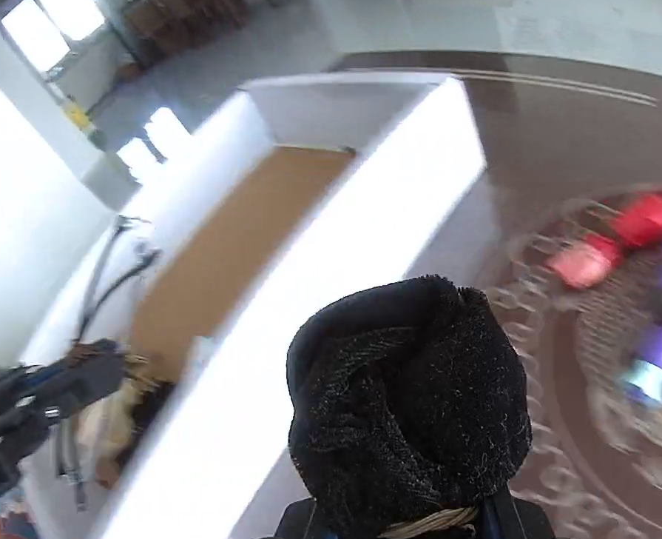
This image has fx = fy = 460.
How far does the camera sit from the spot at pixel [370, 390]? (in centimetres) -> 9.5 centimetres.
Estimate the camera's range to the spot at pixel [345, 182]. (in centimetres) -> 31.9 centimetres.
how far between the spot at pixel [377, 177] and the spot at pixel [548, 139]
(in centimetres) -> 20.5 centimetres.
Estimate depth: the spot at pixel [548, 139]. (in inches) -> 16.1 inches.
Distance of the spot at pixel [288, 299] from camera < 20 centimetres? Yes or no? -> No.
